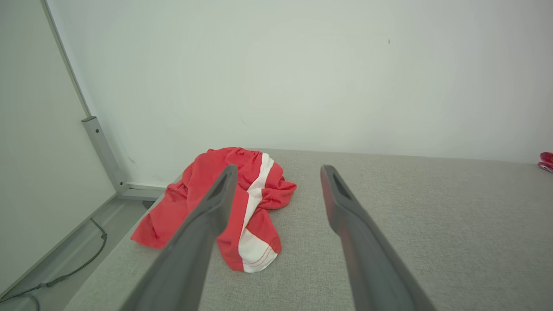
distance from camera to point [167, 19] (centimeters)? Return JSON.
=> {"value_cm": 53.8}
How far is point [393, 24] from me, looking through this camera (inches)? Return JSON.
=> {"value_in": 19.0}
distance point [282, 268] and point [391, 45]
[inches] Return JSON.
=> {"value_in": 21.3}
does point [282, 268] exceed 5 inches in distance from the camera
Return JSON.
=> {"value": true}
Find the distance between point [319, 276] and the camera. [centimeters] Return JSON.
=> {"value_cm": 22.9}
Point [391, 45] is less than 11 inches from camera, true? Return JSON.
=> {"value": false}
